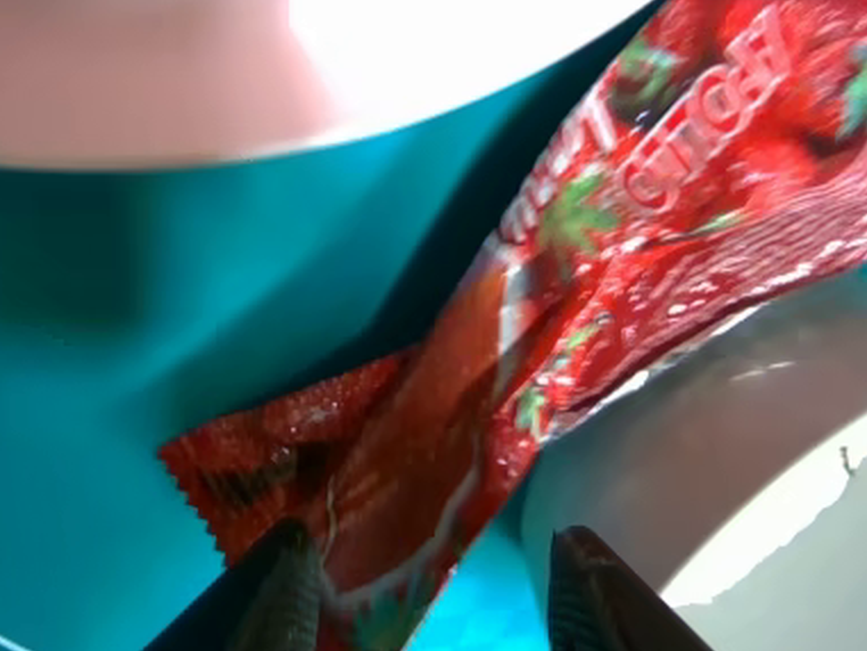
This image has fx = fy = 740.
Tell me the sideways distance I'd have to cover to line up with the shiny red wrapper at <720, 185>. (in inches)
=> 1.6 inches to the right
Robot, how far up or down in your own frame do you need to shift to line up with the shiny red wrapper at <720, 185> in inches?
=> 1.6 inches up
Going 2 inches along the direction the fingers point: short of the shiny red wrapper at <720, 185> still? Reply YES or NO.
=> NO
